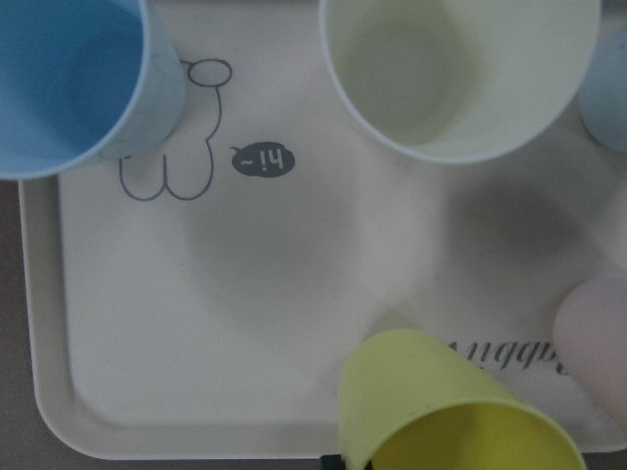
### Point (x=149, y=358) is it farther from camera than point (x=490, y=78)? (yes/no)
yes

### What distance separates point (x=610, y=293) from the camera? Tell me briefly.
Point (x=610, y=293) sits about 7.8 in away.

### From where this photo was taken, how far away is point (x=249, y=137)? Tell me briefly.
It's roughly 8.1 in from the lens.

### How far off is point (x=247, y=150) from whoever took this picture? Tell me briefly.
About 8.1 in from the camera.

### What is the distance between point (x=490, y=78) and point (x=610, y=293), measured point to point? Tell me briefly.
Around 4.2 in, point to point.

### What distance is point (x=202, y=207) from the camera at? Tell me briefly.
The camera is 8.2 in from point (x=202, y=207).

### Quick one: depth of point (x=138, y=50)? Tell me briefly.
Maybe 7.7 in.

